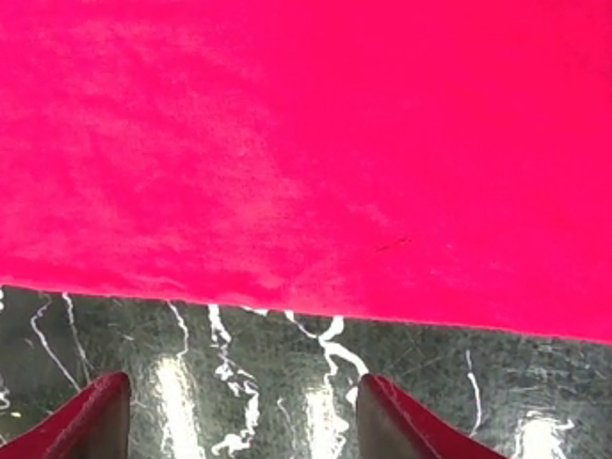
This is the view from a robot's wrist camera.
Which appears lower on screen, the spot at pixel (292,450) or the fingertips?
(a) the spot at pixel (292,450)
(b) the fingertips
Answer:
(a) the spot at pixel (292,450)
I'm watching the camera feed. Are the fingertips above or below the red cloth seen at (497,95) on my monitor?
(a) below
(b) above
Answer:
(a) below
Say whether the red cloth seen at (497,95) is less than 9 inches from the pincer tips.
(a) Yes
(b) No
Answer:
(a) Yes
